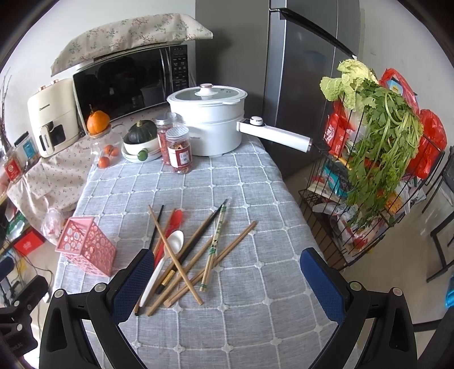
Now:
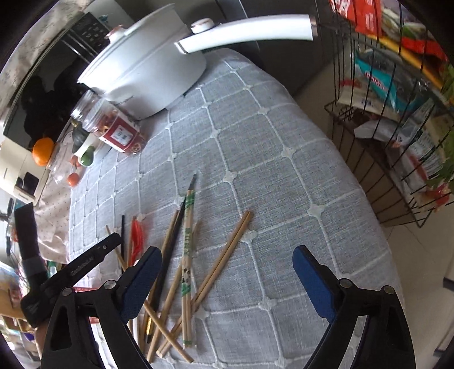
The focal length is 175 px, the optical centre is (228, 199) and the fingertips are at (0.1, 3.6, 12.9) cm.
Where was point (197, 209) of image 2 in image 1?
[225, 215]
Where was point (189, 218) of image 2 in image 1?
[222, 217]
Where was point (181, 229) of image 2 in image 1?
[213, 222]
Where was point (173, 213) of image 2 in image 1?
[209, 213]
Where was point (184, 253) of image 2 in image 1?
[215, 233]
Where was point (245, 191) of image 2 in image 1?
[253, 214]
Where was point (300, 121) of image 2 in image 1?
[285, 191]
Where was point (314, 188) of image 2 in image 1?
[286, 219]
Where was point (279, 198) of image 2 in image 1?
[269, 220]
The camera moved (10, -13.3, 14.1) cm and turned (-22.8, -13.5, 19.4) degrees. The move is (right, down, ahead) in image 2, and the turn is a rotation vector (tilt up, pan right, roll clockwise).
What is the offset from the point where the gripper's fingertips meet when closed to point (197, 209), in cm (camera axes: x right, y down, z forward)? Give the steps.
Same point in image 1: (225, 215)
Lens distortion: small
Corrected for the turn = (225, 215) rotated by (22.8, 13.5, -19.4) degrees = (261, 137)
Parallax in y = 137 - 209 = -72 px
Pixels from centre = 137 - 199 = -62 px
Depth = (focal length × move down - pixels from centre × move ahead) / parallax = (175 × (-13.3) - (-62) × 14.1) / (-72) = (-2327.5 - (-874.2)) / (-72) = -1453.3 / (-72) = 20.2 cm
Right of the camera = (x - centre x) × depth / focal length = (197 - 228) × 20.2 / 175 = -3.6 cm
Down from the camera = (y - centre y) × depth / focal length = (209 - 199) × 20.2 / 175 = 1.2 cm
From the fingertips = (right, down, depth) - fingertips = (-3.6, 1.2, 20.2) - (0.1, 3.6, 12.9) = (-3.7, -2.4, 7.3) cm
Would the fingertips close on that exact spot? no
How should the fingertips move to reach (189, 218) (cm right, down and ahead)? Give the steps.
Same point in image 1: (222, 217)
Lens distortion: small
Corrected for the turn = (222, 217) rotated by (22.8, 13.5, -19.4) degrees = (258, 140)
Parallax in y = 140 - 218 = -78 px
Pixels from centre = 140 - 199 = -59 px
Depth = (focal length × move down - pixels from centre × move ahead) / parallax = (175 × (-13.3) - (-59) × 14.1) / (-78) = (-2327.5 - (-831.9)) / (-78) = -1495.6 / (-78) = 19.2 cm
Right of the camera = (x - centre x) × depth / focal length = (189 - 228) × 19.2 / 175 = -4.3 cm
Down from the camera = (y - centre y) × depth / focal length = (218 - 199) × 19.2 / 175 = 2.1 cm
From the fingertips = (right, down, depth) - fingertips = (-4.3, 2.1, 19.2) - (0.1, 3.6, 12.9) = (-4.4, -1.5, 6.3) cm
Would the fingertips close on that exact spot? no
